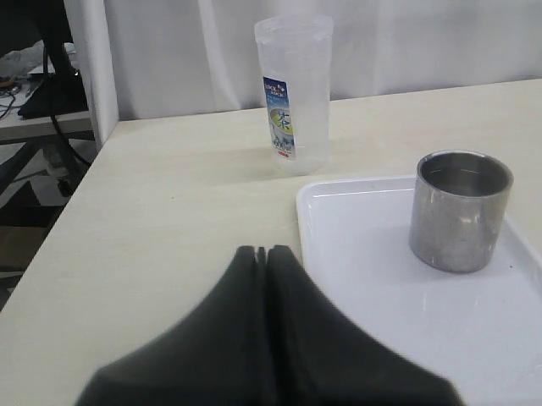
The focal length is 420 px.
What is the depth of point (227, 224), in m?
0.44
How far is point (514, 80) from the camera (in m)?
0.68
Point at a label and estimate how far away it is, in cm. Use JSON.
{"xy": [275, 89], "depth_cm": 44.8}
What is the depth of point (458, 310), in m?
0.32
